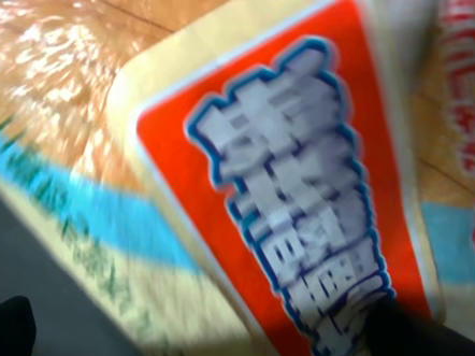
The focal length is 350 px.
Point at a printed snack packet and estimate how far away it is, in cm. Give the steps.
Pixel: (260, 123)
Opposite edges: (190, 251), (408, 120)
Apparent span = sqrt((408 - 190)**2 + (251 - 120)**2) = 254 px
Actual span ~ 4.9 cm
Depth = focal length * actual span / apparent span = 350 * 4.9 / 254 = 6.8 cm
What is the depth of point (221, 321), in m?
0.07
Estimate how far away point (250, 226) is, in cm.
6.7
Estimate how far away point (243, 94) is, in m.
0.06
